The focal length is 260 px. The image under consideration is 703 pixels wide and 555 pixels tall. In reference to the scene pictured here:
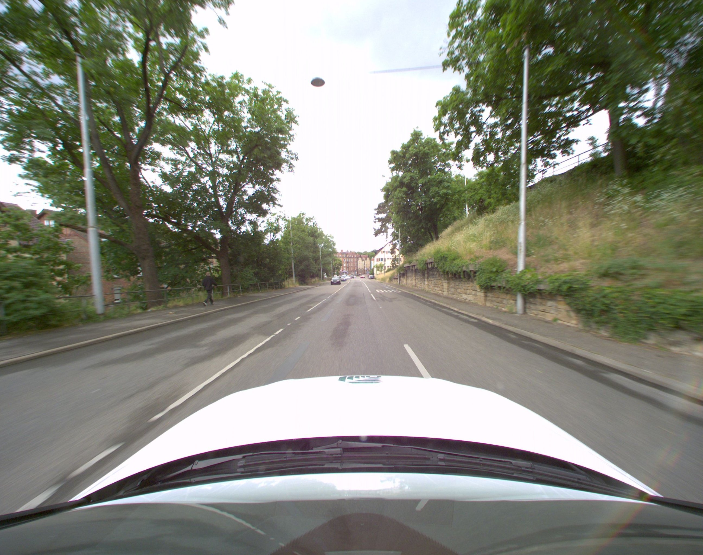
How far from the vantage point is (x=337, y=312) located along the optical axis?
10837 millimetres

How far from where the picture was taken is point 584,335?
5.97m

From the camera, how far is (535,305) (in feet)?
28.2

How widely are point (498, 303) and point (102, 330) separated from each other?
1372 centimetres

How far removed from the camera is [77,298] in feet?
28.6

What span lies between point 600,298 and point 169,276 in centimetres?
2017

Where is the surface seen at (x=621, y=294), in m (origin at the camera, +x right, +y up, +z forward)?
(5.72, -0.40, 5.66)

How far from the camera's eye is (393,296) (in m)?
19.2

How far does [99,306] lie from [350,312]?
8.90 m

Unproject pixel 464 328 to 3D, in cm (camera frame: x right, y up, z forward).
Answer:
(308, -150, 751)

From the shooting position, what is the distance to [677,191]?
7860 millimetres

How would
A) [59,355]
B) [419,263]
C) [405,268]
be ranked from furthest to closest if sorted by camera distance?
1. [405,268]
2. [419,263]
3. [59,355]

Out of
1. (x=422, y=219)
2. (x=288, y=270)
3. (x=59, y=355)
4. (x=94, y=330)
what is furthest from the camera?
(x=288, y=270)

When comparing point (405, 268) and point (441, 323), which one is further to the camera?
point (405, 268)

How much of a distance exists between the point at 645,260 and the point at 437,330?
4723mm

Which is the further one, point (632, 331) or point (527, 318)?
point (527, 318)

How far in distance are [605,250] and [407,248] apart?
99.4 ft

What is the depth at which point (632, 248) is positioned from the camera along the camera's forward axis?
666 cm

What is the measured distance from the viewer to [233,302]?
15037mm

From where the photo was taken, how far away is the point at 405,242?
127 ft

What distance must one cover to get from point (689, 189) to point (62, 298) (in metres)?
18.5

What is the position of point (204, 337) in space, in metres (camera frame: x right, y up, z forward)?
(-3.96, -1.58, 6.86)

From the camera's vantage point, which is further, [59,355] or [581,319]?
[581,319]
